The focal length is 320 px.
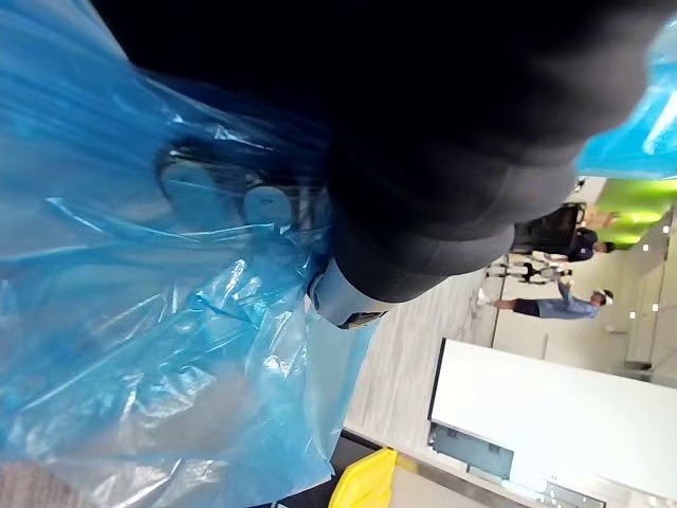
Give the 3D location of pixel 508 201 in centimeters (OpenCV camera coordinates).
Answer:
(3.9, -1.5, 7.6)

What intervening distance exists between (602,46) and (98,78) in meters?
0.13

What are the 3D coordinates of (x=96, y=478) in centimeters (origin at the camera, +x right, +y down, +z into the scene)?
(-10.3, 8.9, 13.2)

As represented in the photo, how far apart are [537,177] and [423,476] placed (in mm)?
1025

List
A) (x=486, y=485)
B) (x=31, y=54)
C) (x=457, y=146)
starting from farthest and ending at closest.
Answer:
(x=486, y=485)
(x=31, y=54)
(x=457, y=146)

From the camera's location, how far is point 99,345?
12.7 centimetres

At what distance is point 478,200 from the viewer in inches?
2.98

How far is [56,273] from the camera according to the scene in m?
0.11

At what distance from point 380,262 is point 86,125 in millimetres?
108

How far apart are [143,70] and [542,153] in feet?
0.41

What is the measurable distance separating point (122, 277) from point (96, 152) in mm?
46

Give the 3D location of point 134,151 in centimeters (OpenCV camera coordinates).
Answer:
(-7.6, -4.0, 11.5)

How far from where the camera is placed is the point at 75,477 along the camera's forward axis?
0.419 feet

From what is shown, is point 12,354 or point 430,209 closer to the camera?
point 430,209

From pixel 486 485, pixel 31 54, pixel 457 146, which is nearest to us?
pixel 457 146

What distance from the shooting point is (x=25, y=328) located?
0.11m

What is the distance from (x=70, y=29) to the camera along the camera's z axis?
0.315ft

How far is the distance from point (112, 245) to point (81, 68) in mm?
59

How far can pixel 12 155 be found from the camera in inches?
3.93

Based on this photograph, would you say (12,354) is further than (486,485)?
No

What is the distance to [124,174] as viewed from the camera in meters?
0.12

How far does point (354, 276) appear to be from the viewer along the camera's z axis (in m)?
0.12

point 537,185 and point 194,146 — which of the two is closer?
point 537,185
